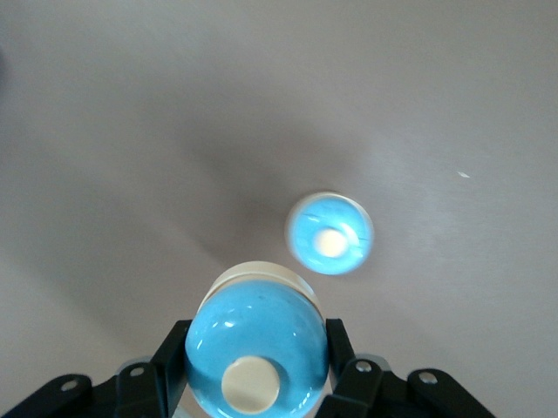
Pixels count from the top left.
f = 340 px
**Question:** how far away is the spot at 298,272 from the spot at 381,102
Answer in centimetres.
**Answer:** approx. 15.0 centimeters

**Question:** Could you work out the distance between the spot at 446,127 and the spot at 365,112? Answer in centimetres.
**Answer:** approx. 6.1 centimeters

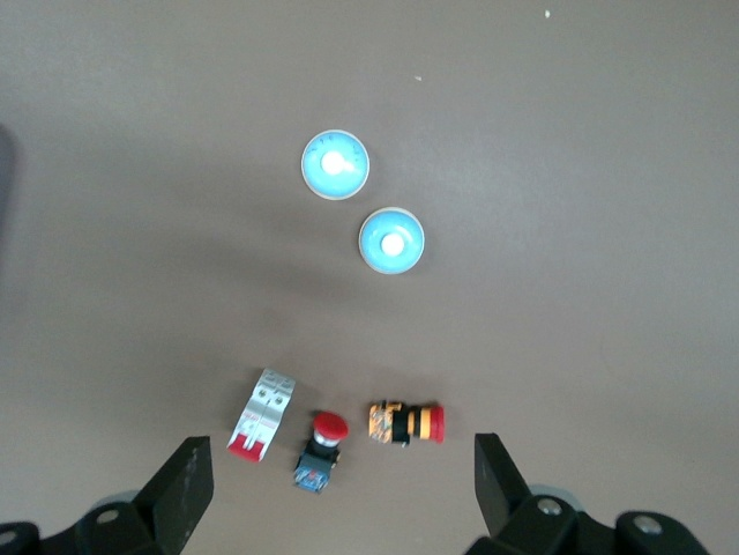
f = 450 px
**Question:** how far away is the spot at 89,276 from the spot at 327,109
Answer in centimetres.
**Answer:** approx. 29.6 centimeters

**Question:** Could you work out the distance between the spot at 69,363 and the spot at 338,464? Answer in centimetres.
**Answer:** approx. 31.0 centimeters

